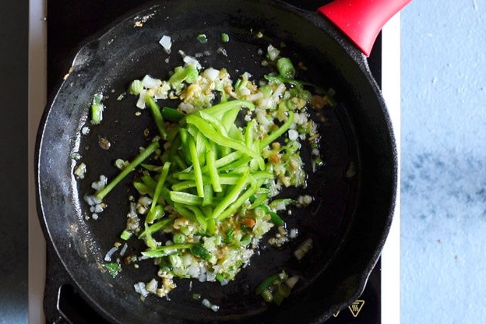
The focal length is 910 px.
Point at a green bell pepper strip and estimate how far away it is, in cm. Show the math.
Position in the image: (223, 139)
Edge pixels: (186, 118), (264, 161)
Span in pixels = sqrt((264 - 186)^2 + (161 - 118)^2) = 89 px
Physical span: about 6.5 cm
Distance from the camera = focal length * physical span / span in pixels = 910 * 6.5 / 89 = 66.5 cm
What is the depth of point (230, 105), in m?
0.684
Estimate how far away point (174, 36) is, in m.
0.703
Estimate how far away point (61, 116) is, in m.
0.686
